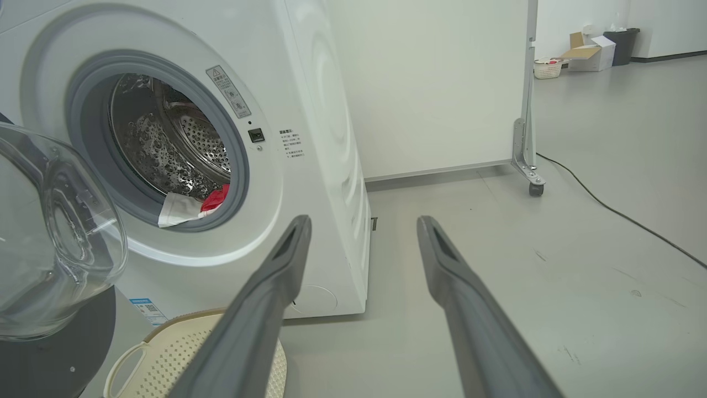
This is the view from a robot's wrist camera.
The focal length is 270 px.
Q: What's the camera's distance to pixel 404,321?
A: 62.8 centimeters
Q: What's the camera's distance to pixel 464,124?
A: 94.7 centimeters
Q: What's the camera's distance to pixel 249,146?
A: 45.7 centimeters
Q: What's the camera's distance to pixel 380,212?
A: 105.6 centimeters
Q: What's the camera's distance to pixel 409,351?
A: 56.5 centimeters
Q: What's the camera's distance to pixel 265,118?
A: 41.3 centimeters
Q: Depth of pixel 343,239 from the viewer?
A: 53.3 centimeters
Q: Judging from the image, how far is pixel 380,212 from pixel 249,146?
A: 66.9 centimeters
